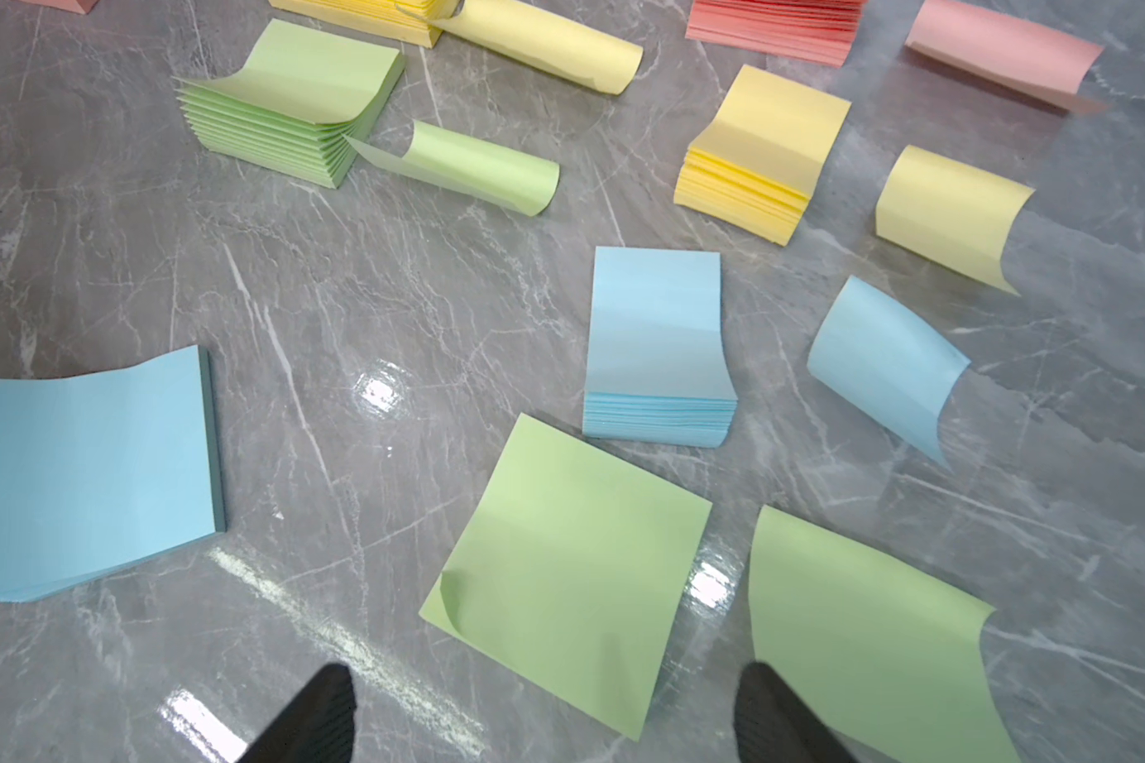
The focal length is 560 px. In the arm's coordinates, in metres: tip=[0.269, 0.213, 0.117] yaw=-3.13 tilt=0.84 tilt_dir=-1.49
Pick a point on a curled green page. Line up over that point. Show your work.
Curled green page: at (455, 161)
Where the gripper would land: (570, 655)
Gap right in the image ≈ -0.049 m
Gap up in the image ≈ 0.188 m
Image right, in the arm's axes = (cos(yaw), sin(yaw)) = (cos(-3.13), sin(-3.13)) = (-1.000, -0.012)
Image up, in the arm's axes = (-sin(yaw), cos(yaw)) = (0.012, -1.000)
Move = gap right × image right + gap up × image up = -0.049 × (-1.000, -0.012) + 0.188 × (0.012, -1.000) = (0.051, -0.187) m
New position = tip + move = (0.269, 0.213) + (0.051, -0.187) = (0.320, 0.026) m
Distance to move = √(0.051² + (-0.187)²) = 0.194 m
Already lined up (within 0.02 m)? 0.194 ≥ 0.02, so no
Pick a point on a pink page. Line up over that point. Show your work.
Pink page: at (1001, 47)
Where the gripper would land: (570, 655)
Gap right in the image ≈ 0.200 m
Gap up in the image ≈ 0.237 m
Image right, in the arm's axes = (cos(yaw), sin(yaw)) = (cos(-3.13), sin(-3.13)) = (-1.000, -0.012)
Image up, in the arm's axes = (-sin(yaw), cos(yaw)) = (0.012, -1.000)
Move = gap right × image right + gap up × image up = 0.200 × (-1.000, -0.012) + 0.237 × (0.012, -1.000) = (-0.197, -0.239) m
New position = tip + move = (0.269, 0.213) + (-0.197, -0.239) = (0.072, -0.026) m
Distance to move = √((-0.197)² + (-0.239)²) = 0.310 m
Already lined up (within 0.02 m)? 0.310 ≥ 0.02, so no
